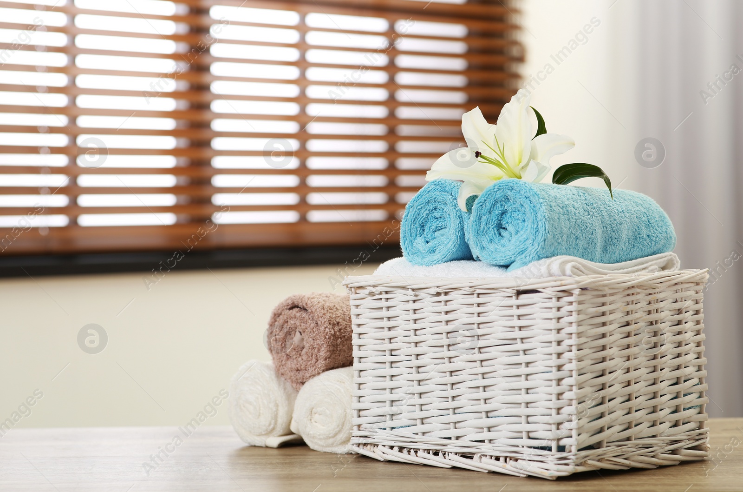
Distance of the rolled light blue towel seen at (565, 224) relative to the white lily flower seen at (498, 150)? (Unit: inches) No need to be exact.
Around 5 inches
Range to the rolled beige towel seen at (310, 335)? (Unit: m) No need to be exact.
Around 1.18 metres
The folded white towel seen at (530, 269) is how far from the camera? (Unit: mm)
Around 1018 millimetres
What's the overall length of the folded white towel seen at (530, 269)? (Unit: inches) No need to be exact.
Around 13 inches
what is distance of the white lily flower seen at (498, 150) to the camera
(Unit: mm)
Around 1111 millimetres
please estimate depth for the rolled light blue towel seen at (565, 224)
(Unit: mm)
Around 1019 millimetres
